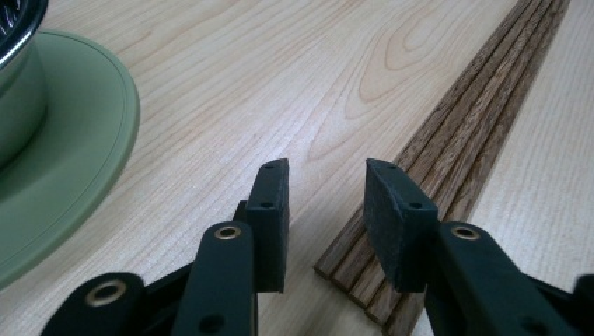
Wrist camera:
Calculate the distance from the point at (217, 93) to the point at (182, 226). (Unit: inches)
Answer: approximately 2.8 inches
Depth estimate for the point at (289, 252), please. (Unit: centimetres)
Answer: approximately 11.1 centimetres
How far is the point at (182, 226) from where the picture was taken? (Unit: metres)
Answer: approximately 0.116 metres
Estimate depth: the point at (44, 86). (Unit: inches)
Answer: approximately 5.1 inches
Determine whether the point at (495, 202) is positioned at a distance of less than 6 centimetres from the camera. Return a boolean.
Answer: false
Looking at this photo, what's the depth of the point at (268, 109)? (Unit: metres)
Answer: approximately 0.149 metres
